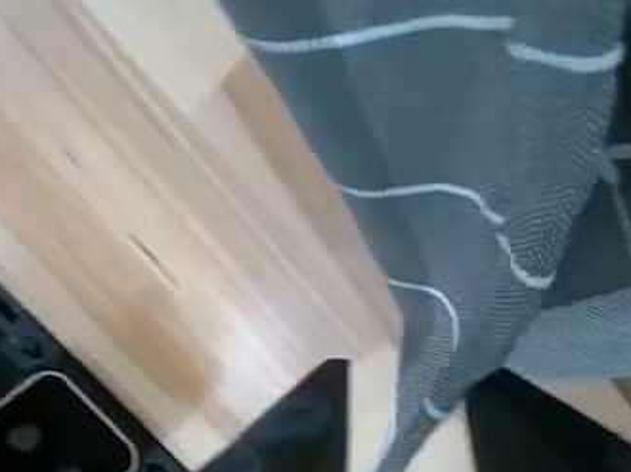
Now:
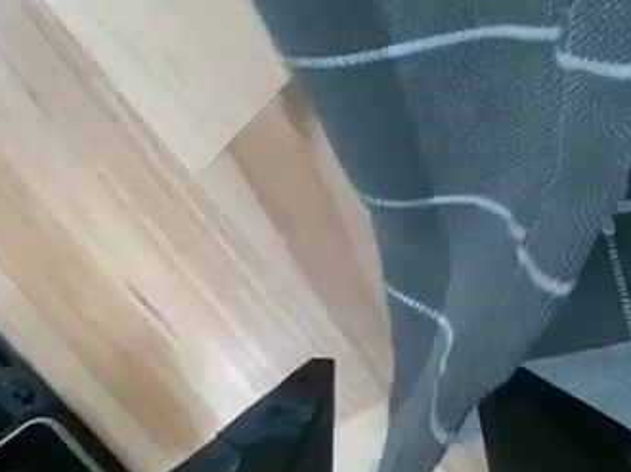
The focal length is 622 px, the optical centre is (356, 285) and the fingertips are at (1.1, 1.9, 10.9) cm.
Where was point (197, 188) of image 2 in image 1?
[193, 130]
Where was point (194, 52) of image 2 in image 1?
out of view
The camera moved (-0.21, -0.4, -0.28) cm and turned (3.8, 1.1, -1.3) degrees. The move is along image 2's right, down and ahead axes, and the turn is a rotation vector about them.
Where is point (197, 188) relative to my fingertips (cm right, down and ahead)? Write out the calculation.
In image 1: (193, 130)
Lens distortion: small
With the camera's turn undone = (193, 130) rotated by (-3.8, -1.1, 1.3) degrees = (186, 169)
Shift in y = 169 - 188 = -19 px
Pixels from centre = 169 - 285 = -116 px
Depth = (focal length * move down - pixels from centre * move ahead) / shift = (622 * (-0.4) - (-116) * (-0.28)) / (-19) = (-248.8 - 32.48) / (-19) = -281.28 / (-19) = 14.8 cm
Right of the camera = (x - centre x) * depth / focal length = (197 - 356) * 14.8 / 622 = -3.8 cm
Down from the camera = (y - centre y) * depth / focal length = (188 - 285) * 14.8 / 622 = -2.3 cm
From the fingertips = (right, down, depth) - fingertips = (-3.8, -2.3, 14.8) - (1.1, 1.9, 10.9) = (-4.9, -4.2, 3.9) cm
Between the fingers? no
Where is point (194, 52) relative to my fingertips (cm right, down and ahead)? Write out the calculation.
In image 1: out of view, so can't triangulate
Depth: about 13.5 cm
Right of the camera = (x - centre x) * depth / focal length = (194 - 356) * 13.5 / 622 = -3.5 cm
Down from the camera = (y - centre y) * depth / focal length = (52 - 285) * 13.5 / 622 = -5.1 cm
From the fingertips = (right, down, depth) - fingertips = (-3.5, -5.1, 13.5) - (1.1, 1.9, 10.9) = (-4.6, -7.0, 2.6) cm
Between the fingers? no
